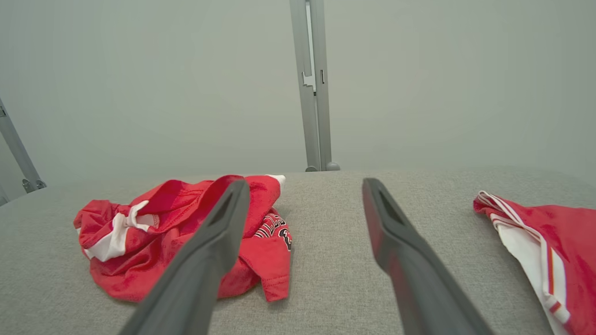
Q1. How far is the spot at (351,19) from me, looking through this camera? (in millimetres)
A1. Maybe 674 millimeters.

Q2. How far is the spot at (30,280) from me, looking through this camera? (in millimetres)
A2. Maybe 313 millimeters.

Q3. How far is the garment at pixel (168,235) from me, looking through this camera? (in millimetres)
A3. Maybe 277 millimeters.

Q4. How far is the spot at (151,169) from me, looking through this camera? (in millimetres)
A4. Maybe 908 millimeters.

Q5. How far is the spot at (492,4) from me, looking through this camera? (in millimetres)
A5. Maybe 621 millimeters.

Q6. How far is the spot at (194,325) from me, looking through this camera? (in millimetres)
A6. Maybe 64 millimeters.

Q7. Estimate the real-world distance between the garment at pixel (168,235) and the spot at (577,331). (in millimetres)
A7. Best guess: 336 millimeters.

